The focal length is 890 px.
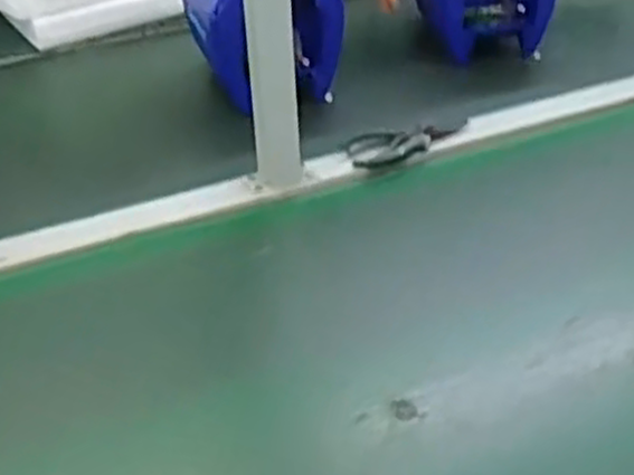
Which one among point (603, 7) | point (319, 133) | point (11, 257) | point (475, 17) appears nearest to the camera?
point (11, 257)

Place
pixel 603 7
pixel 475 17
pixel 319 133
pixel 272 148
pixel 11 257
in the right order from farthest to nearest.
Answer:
pixel 603 7 → pixel 475 17 → pixel 319 133 → pixel 272 148 → pixel 11 257

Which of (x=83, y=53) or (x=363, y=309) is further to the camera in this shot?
(x=83, y=53)

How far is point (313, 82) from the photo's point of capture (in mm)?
1172

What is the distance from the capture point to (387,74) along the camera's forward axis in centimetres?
128.2

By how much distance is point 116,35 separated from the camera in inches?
56.02

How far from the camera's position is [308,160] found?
103.6 centimetres

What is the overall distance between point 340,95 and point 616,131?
35.6 cm

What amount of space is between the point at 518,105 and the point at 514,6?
0.575ft

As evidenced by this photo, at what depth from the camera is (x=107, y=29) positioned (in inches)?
56.94

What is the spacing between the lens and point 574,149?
3.629 ft

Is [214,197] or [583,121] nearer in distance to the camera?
[214,197]

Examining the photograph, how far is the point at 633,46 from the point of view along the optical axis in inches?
65.22

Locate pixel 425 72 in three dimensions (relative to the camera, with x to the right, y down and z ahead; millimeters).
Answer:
(159, -243, 1308)

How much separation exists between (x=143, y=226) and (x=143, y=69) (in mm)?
454

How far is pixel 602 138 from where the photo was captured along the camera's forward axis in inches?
44.16

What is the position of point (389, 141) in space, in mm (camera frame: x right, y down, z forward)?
(86, -114, 1055)

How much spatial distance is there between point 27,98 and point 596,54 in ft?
3.327

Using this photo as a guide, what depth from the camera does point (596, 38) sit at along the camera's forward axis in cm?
168.9

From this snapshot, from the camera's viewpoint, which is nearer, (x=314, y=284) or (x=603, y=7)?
(x=314, y=284)

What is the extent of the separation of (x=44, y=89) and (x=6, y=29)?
0.222 metres

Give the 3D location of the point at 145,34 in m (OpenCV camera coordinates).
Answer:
(-0.281, -0.334, 1.446)

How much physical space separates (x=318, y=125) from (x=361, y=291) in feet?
0.869
